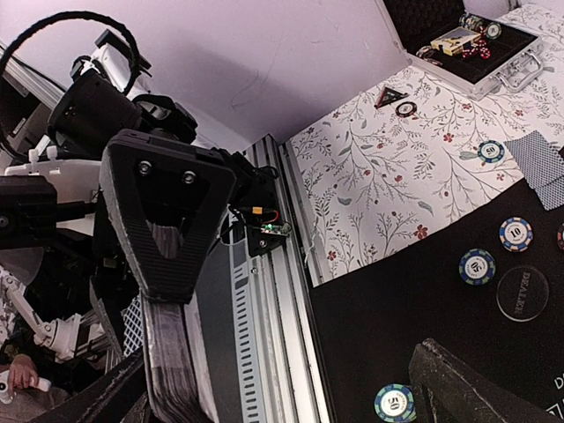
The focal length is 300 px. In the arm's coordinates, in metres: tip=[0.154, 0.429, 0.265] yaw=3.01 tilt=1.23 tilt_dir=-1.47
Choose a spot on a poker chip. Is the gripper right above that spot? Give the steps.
Poker chip: pixel (515, 231)
Going straight down, the gripper lands at: (419, 391)
Offset right in the image: about 0.155 m
Offset up in the image: about 0.132 m
Image right, in the arm's axes = (cos(yaw), sin(yaw)) = (cos(3.01), sin(3.01)) = (-0.991, 0.131)
Image up, in the arm's axes = (-sin(yaw), cos(yaw)) = (-0.131, -0.991)
Move = offset right * image right + offset up * image up = 0.155 * (-0.991, 0.131) + 0.132 * (-0.131, -0.991) = (-0.171, -0.111) m
New position = tip + move = (0.154, 0.429) + (-0.171, -0.111) = (-0.017, 0.318) m
Distance to move = sqrt((-0.171)^2 + (-0.111)^2) = 0.204 m
Lined up (within 0.02 m)? 0.204 >= 0.02, so no
